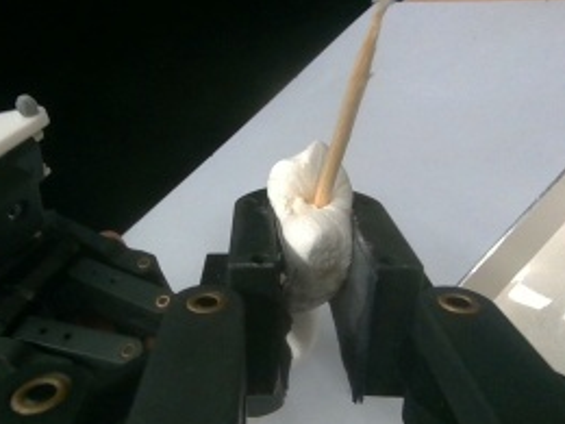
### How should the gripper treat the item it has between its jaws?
It should squeeze gently, because the item looks soft and could be crushed or pulled out of shape.

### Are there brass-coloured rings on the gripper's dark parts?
Yes, there are.

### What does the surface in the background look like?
It is a plain, pale surface with a very dark area beyond its edge.

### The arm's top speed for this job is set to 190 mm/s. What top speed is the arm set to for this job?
The arm's top speed is set to 190 mm/s.

### Find the distance between the point at x=53, y=157 and the camera. [inches] Number only.
40.5

